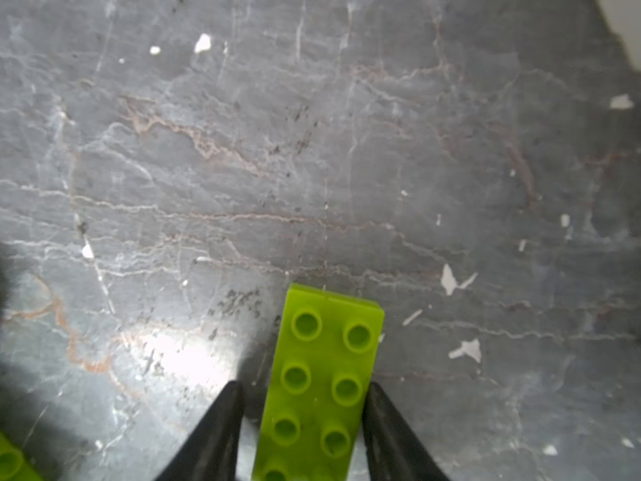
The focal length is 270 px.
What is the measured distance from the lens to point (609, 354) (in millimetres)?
100

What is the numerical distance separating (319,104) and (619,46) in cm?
9.6

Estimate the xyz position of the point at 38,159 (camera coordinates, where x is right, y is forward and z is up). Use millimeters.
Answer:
(-99, 88, 27)

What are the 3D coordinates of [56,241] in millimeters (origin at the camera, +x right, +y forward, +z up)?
(-94, 90, 0)

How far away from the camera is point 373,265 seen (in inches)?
3.72

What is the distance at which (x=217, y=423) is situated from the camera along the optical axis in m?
0.070

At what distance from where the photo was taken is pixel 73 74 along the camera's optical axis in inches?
3.39

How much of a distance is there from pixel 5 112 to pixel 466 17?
0.158 m

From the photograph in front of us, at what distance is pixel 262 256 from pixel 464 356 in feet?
0.258

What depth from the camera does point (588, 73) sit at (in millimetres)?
92

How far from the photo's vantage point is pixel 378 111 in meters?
0.090

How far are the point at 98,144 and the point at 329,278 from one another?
0.091m

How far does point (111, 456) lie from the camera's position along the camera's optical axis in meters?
0.096

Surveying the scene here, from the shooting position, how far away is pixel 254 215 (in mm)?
92

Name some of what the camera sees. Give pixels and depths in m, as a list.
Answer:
- narrow lime green lego [324, 375]: 0.083 m
